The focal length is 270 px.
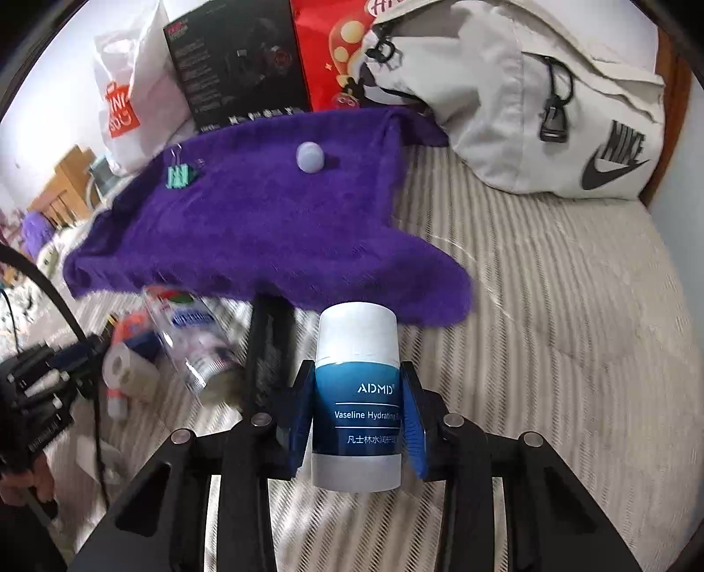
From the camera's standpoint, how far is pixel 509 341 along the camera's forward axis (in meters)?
0.131

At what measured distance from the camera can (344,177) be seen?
21.0 centimetres

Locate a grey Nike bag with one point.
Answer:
(550,101)

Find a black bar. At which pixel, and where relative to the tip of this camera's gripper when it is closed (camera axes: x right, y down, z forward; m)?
(269, 348), offset (-0.045, -0.012, -0.002)

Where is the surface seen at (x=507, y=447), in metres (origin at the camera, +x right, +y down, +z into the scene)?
(0.047, 0.046, 0.065)

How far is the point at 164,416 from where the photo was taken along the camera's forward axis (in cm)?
12.3

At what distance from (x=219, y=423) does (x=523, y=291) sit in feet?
0.634

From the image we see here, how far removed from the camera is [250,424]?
0.071 metres

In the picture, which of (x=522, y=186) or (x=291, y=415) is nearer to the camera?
(x=291, y=415)

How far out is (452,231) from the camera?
176mm

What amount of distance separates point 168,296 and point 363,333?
0.117 meters

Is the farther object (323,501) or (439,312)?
(439,312)

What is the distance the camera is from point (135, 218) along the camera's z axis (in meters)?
0.236

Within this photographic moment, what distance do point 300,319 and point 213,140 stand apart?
0.275 metres

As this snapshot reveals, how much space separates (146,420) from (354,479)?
0.467 ft

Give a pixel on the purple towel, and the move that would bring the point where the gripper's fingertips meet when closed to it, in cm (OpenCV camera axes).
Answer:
[247,220], offset (-8.9, -9.9, 6.7)

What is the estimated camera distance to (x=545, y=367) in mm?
120

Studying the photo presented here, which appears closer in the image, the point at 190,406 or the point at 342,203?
the point at 190,406

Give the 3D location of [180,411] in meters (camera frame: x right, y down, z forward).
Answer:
(-0.105, 0.067, 0.125)

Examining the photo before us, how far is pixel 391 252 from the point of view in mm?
117
